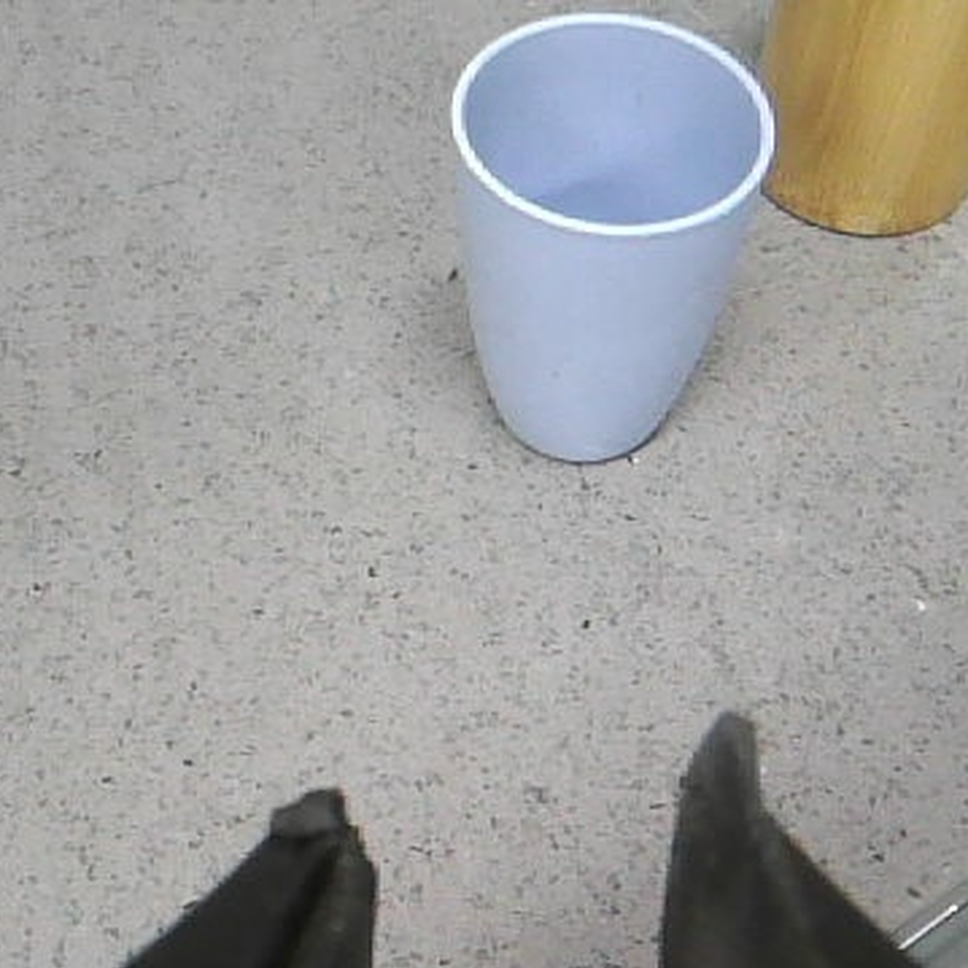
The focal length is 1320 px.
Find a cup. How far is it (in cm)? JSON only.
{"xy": [616, 136], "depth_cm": 36.3}
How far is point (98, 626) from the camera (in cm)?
35.9
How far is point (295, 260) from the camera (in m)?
0.434
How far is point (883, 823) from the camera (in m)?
0.342
